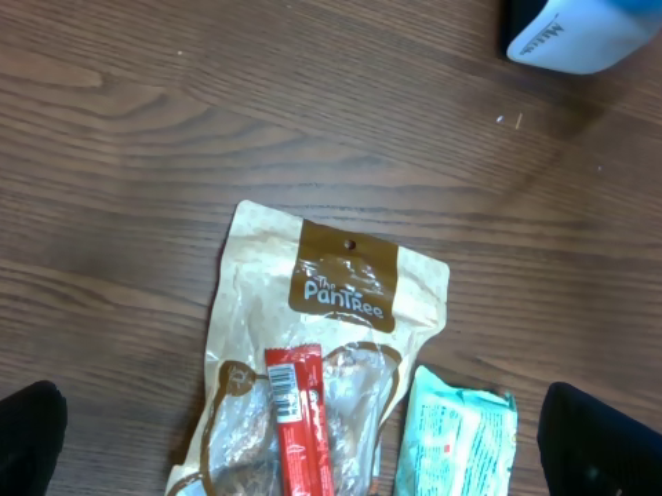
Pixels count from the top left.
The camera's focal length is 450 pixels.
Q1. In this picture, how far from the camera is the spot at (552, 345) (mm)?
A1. about 351mm

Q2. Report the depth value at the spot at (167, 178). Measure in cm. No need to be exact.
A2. about 27cm

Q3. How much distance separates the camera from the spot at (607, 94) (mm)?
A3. about 375mm

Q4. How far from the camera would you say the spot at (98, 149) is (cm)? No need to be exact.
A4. about 26cm

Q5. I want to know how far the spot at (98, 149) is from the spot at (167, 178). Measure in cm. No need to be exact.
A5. about 4cm

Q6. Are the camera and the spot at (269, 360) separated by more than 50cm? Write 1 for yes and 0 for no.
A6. 0

